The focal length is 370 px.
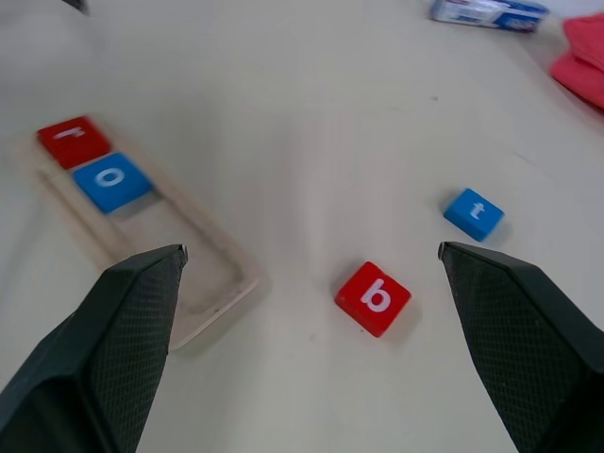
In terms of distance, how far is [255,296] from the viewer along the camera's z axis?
0.202 metres

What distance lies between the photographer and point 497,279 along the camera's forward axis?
0.249 feet

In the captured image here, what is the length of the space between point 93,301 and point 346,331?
15.2 centimetres

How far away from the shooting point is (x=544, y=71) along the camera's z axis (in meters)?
0.429

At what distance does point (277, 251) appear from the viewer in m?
0.223

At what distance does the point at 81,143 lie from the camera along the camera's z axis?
251mm

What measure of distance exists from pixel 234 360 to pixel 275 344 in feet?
0.070

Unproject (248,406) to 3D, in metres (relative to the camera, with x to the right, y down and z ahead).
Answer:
(-0.022, 0.081, 0.166)

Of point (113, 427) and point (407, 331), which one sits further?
point (407, 331)

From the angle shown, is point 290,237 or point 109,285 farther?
point 290,237

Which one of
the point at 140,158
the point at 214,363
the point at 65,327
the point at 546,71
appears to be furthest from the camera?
the point at 546,71

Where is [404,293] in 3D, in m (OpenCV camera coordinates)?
(0.060, 0.037, 0.207)

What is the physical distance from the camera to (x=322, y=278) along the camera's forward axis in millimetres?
216

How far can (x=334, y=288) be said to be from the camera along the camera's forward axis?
213 millimetres

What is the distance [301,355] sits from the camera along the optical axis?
0.609 feet

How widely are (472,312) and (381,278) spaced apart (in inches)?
4.93

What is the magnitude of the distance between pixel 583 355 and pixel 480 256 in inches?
1.23

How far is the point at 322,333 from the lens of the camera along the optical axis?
0.639 feet

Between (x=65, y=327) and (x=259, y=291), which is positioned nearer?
(x=65, y=327)

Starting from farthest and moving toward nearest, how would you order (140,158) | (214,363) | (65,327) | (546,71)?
(546,71)
(140,158)
(214,363)
(65,327)

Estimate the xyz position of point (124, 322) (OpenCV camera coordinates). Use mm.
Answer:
(-31, 17, 65)
